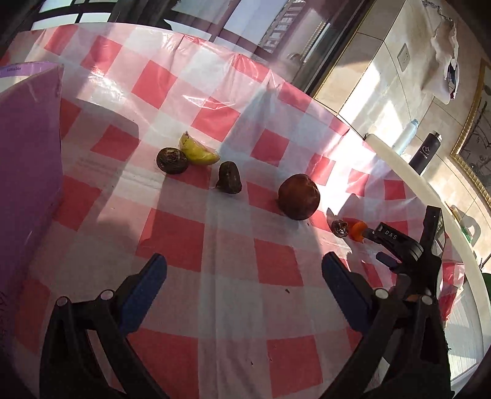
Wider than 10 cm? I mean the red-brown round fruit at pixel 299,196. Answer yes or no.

No

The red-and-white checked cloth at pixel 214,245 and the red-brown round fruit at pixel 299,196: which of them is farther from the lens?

The red-brown round fruit

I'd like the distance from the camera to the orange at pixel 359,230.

Approximately 32 cm

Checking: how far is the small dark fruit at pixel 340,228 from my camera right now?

Approximately 30 cm

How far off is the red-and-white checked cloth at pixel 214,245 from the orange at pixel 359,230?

Approximately 29 cm

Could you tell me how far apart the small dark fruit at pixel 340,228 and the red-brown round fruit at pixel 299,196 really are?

Approximately 12 cm

